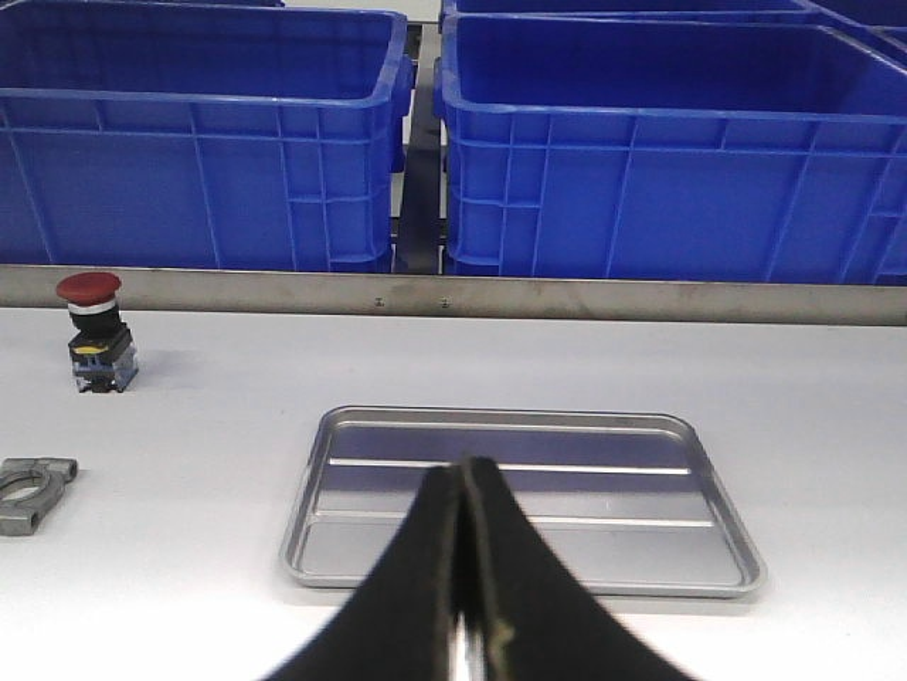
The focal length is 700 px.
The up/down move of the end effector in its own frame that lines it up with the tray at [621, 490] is 0.16 meters down.
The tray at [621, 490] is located 0.31 meters from the end effector's fingertips.
